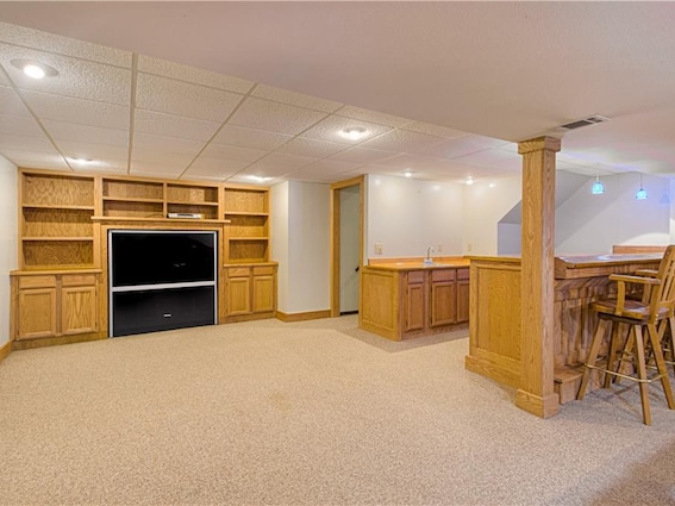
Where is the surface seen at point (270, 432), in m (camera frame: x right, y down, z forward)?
(-0.43, 1.16, 2.51)

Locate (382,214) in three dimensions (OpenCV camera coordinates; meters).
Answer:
(0.66, -0.55, 5.55)

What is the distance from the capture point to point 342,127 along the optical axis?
10.3 feet

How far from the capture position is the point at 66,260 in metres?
5.32

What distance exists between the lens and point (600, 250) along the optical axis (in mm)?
5758

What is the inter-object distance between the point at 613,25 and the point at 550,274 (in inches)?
70.8

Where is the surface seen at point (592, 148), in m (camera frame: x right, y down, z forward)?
(2.25, -0.92, 3.35)

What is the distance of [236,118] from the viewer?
2879mm

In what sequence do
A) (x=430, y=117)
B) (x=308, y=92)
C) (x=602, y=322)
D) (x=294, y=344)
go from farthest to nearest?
(x=294, y=344) > (x=602, y=322) > (x=430, y=117) > (x=308, y=92)

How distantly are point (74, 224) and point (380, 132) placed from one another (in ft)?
14.7

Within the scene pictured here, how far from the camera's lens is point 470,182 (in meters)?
6.05

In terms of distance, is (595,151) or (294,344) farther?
(294,344)

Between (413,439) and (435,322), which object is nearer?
(413,439)

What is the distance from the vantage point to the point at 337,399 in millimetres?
3017

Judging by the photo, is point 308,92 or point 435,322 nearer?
point 308,92

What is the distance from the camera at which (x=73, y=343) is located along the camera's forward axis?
15.9 feet

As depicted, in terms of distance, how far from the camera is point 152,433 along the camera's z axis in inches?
98.8

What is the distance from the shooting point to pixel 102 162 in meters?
4.49

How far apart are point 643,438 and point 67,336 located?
5790mm

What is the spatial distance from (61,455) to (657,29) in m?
3.55

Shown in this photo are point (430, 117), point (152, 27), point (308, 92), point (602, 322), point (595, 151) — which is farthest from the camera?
point (595, 151)

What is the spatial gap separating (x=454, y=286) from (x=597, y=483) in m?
3.30

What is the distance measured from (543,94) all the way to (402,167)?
2819 mm
